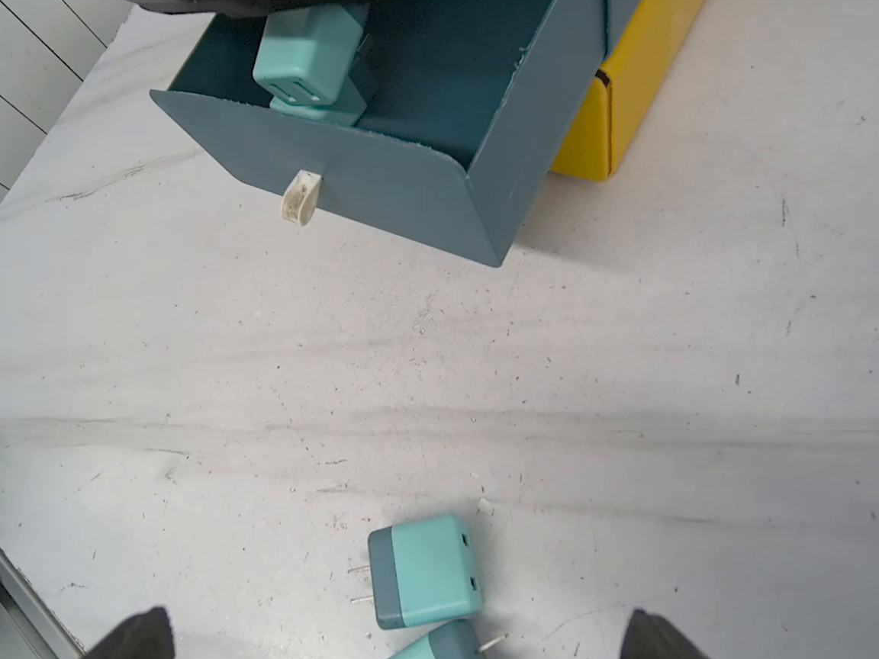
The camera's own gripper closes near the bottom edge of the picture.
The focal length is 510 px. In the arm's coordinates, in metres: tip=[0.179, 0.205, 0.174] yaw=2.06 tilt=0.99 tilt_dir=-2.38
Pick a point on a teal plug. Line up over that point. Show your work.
Teal plug: at (423, 558)
Going straight down, the gripper lands at: (533, 638)
Gap right in the picture ~ -0.042 m
Gap up in the picture ~ 0.029 m
Picture right, in the arm's axes = (cos(yaw), sin(yaw)) = (cos(2.06), sin(2.06)) = (-0.470, 0.883)
Picture up, in the arm's axes = (-sin(yaw), cos(yaw)) = (-0.883, -0.470)
Move = gap right * picture right + gap up * picture up = -0.042 * (-0.470, 0.883) + 0.029 * (-0.883, -0.470) = (-0.006, -0.051) m
Goal = tip + move = (0.179, 0.205) + (-0.006, -0.051) = (0.173, 0.154) m
Distance to move = sqrt((-0.006)**2 + (-0.051)**2) = 0.051 m
Lined up before the move (within 0.02 m)? 0.051 >= 0.02, so no
